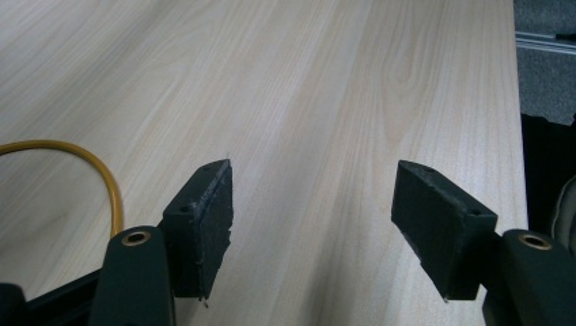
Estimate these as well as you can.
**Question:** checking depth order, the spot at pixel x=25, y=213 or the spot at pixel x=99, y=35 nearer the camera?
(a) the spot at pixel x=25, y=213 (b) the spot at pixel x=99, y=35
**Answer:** a

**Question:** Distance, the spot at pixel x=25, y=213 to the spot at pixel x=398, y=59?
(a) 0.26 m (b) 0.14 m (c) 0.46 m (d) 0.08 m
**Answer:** a

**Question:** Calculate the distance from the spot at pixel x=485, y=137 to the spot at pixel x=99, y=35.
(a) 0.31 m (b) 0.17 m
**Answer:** a

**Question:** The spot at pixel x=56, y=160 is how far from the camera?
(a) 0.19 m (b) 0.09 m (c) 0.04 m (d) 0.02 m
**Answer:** a

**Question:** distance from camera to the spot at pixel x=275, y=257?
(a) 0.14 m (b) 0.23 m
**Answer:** a

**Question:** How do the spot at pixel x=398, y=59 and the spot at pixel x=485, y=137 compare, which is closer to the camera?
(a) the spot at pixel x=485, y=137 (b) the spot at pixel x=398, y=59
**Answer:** a

